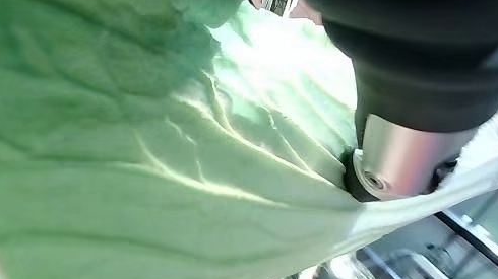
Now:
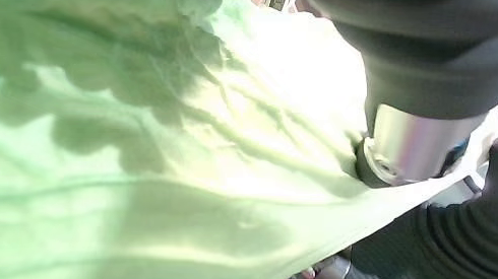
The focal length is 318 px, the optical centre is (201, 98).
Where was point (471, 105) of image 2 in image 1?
on the gripper
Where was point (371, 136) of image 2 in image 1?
on the gripper
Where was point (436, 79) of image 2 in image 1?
on the gripper
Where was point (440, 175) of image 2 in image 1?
on the gripper
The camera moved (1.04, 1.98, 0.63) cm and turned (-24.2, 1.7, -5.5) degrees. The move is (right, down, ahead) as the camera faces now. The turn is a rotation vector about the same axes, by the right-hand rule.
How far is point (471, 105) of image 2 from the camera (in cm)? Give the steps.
Same point in image 1: it moves with the camera, so can't triangulate
Depth ≈ 7.3 cm
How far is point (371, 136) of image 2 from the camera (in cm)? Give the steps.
Same point in image 1: it moves with the camera, so can't triangulate
Depth ≈ 10.1 cm
